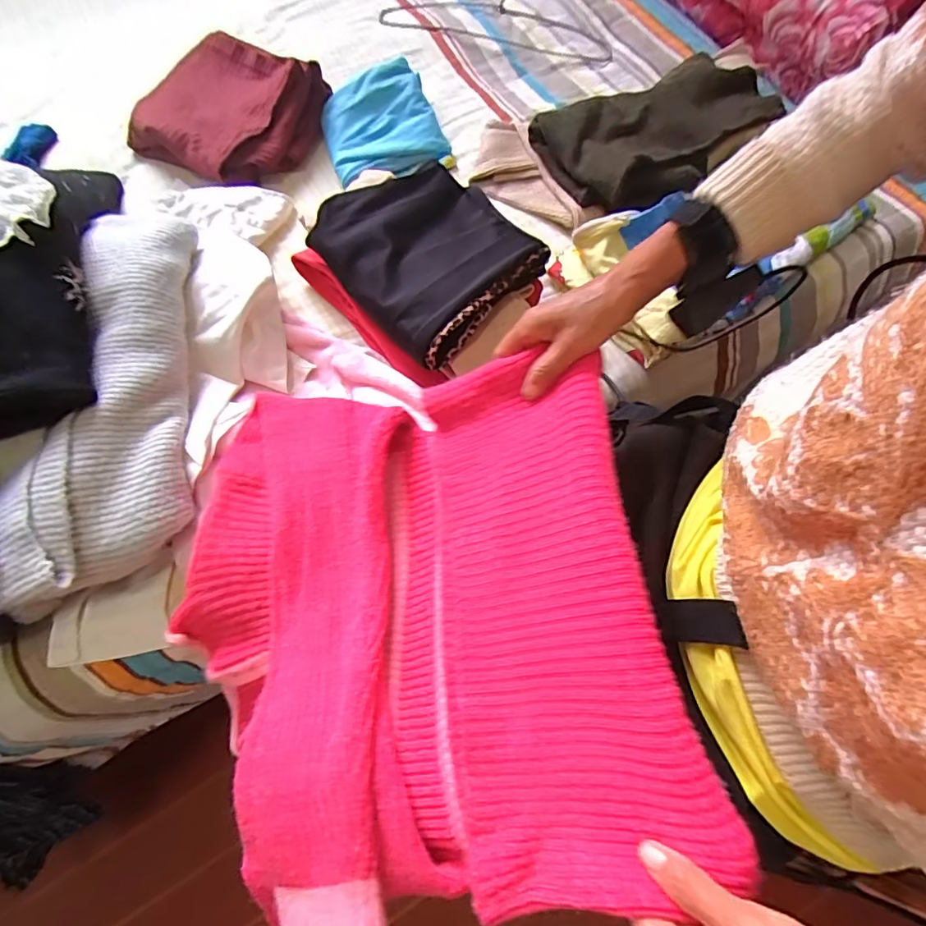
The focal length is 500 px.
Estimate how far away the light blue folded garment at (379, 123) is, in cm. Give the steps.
Opposite edges: (326, 145), (433, 109)
True span ≈ 15.9 cm
Span in the image = √((433 - 326)² + (145 - 109)²) = 113 px
Depth = focal length × true span / span in the image = 500 × 15.9 / 113 = 70.4 cm
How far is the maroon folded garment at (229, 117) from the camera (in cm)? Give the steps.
Opposite edges: (148, 92), (316, 146)
True span ≈ 24.5 cm
Span in the image = √((316 - 148)² + (146 - 92)²) = 176 px
Depth = focal length × true span / span in the image = 500 × 24.5 / 176 = 69.6 cm
